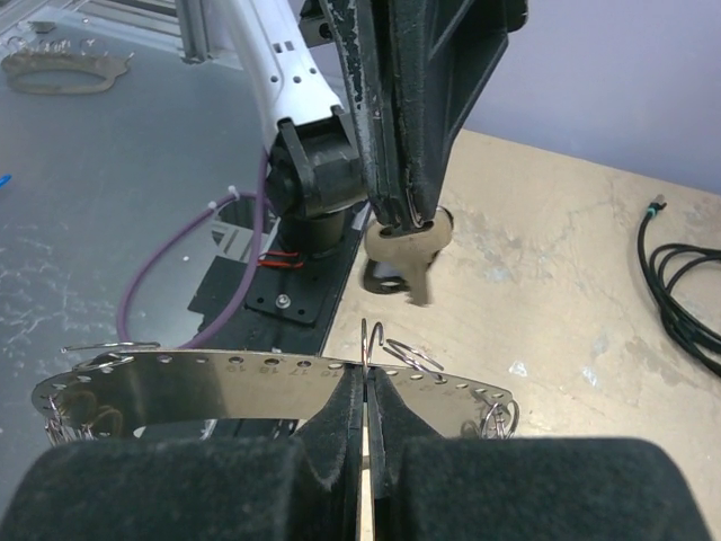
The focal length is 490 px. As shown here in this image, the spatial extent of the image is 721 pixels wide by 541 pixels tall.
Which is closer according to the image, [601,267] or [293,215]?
[293,215]

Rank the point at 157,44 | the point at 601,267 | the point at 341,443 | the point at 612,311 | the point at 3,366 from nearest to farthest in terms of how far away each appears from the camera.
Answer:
the point at 341,443 < the point at 3,366 < the point at 612,311 < the point at 601,267 < the point at 157,44

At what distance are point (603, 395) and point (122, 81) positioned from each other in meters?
0.671

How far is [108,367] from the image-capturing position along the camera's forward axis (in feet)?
0.497

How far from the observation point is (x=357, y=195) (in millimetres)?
409

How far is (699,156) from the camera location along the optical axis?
2.061 ft

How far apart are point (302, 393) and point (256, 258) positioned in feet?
1.034

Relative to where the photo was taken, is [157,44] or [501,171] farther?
[157,44]

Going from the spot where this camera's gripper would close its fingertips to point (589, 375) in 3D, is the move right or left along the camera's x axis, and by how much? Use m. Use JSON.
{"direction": "right", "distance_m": 0.216}

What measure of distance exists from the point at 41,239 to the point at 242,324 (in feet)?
0.723

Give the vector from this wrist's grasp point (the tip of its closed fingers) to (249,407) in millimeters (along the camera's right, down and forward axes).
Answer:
(-38, 16, 12)

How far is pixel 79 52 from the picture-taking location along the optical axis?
2.150 ft

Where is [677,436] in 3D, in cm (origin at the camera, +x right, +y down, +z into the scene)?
(28.6, 15.0, 42.7)

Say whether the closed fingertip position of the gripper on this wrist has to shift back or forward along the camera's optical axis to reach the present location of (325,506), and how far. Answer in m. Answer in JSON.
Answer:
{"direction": "back", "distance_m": 0.102}

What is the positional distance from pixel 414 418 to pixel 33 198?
55.1 cm

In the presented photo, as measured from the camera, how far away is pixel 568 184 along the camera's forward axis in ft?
2.022

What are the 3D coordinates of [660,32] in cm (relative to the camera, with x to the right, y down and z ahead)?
(33.6, -26.7, 53.7)

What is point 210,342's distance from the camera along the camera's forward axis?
0.435 m

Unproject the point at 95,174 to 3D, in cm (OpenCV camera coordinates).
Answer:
(-28.9, -10.5, 53.9)

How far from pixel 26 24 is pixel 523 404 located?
0.793m

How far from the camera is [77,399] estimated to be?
0.151 m

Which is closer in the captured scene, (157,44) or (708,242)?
(708,242)

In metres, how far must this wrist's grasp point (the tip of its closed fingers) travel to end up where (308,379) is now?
0.023

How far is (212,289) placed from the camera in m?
0.465

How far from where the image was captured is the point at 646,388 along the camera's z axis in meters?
0.453

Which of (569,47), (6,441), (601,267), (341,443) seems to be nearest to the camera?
(341,443)

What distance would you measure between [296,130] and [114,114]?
0.339m
